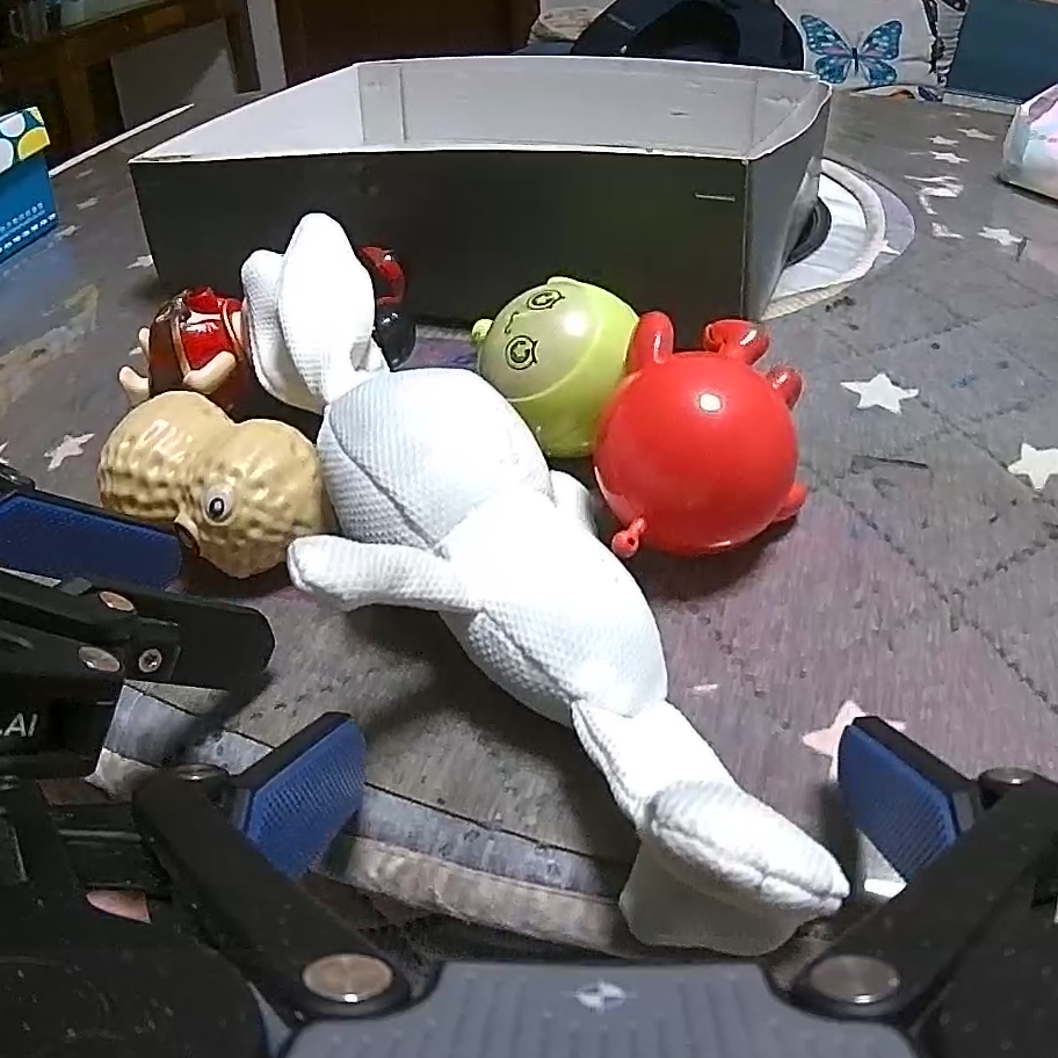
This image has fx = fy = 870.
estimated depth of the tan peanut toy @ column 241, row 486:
20.4 cm
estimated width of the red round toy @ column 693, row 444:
4.8 cm
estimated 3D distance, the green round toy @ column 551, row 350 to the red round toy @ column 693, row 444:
5.2 cm
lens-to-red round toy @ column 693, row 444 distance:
19.6 cm
